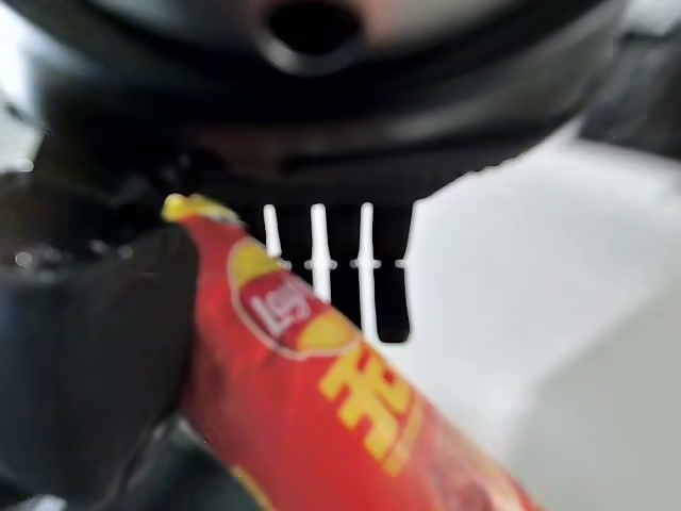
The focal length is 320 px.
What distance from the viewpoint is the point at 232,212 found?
95 millimetres

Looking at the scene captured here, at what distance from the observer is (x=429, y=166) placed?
0.063 metres

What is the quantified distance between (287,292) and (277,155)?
0.038m

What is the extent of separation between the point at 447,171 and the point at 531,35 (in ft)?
0.082

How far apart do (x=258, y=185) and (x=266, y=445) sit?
0.057m

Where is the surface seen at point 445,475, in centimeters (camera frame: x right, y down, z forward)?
(2.4, 4.8, 7.3)

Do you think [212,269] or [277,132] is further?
[212,269]

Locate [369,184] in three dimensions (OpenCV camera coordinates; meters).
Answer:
(0.007, -0.018, 0.070)

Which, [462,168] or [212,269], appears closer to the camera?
[462,168]

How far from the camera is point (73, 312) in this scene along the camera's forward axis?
0.047 meters

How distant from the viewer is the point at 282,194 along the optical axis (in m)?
0.071

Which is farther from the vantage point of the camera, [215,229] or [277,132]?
[215,229]

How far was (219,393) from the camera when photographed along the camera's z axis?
7.4cm

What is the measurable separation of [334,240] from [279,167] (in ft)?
0.157

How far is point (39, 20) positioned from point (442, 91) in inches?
2.26

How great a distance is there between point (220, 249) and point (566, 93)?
8.2 cm

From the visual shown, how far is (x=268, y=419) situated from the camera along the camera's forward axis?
7.2 cm

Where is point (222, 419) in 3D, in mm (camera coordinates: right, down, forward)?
(-26, 35, 73)

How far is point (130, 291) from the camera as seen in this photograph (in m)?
0.056

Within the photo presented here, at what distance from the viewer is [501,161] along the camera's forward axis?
6.3 cm

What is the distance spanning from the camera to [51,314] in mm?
45
